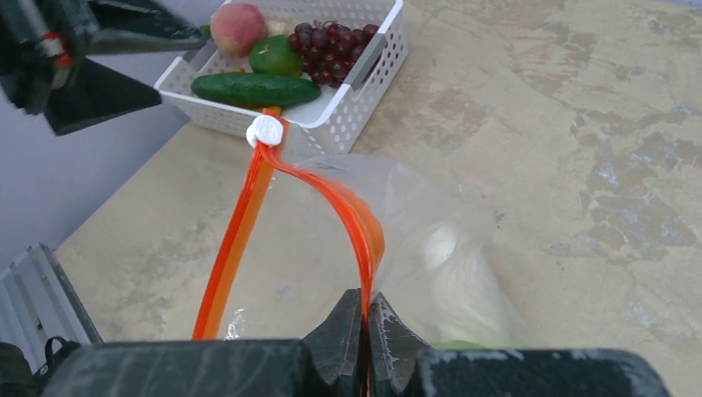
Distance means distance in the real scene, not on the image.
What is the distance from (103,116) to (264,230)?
219mm

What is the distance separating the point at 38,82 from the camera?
26.1 cm

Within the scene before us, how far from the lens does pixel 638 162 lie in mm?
393

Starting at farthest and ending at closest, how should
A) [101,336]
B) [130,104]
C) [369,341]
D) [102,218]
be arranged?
[102,218] → [101,336] → [130,104] → [369,341]

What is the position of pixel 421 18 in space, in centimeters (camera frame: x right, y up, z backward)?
(10.0, 25.5, -60.6)

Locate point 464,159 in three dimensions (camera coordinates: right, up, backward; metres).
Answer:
(0.122, 0.042, -0.463)

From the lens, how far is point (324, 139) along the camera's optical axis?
470 millimetres

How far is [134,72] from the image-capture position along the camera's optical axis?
0.615 metres

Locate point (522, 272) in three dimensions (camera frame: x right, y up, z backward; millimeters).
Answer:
(153, -66, -381)

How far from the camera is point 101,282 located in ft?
1.840

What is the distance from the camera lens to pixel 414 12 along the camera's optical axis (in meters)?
0.619

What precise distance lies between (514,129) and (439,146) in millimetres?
82

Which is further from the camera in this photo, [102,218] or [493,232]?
[102,218]

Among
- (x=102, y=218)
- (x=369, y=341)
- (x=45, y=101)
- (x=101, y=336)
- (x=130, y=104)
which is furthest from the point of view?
(x=102, y=218)

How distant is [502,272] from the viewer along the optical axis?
0.388 metres

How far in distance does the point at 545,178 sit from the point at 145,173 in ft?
1.766

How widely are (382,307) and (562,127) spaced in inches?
15.70

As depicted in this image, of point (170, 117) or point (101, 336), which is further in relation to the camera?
point (170, 117)

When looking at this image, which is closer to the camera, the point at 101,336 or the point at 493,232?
the point at 493,232

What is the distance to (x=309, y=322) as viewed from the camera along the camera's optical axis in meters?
0.431

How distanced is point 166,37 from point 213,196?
31.4cm

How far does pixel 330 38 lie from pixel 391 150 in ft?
0.564

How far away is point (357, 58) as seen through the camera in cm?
52.6
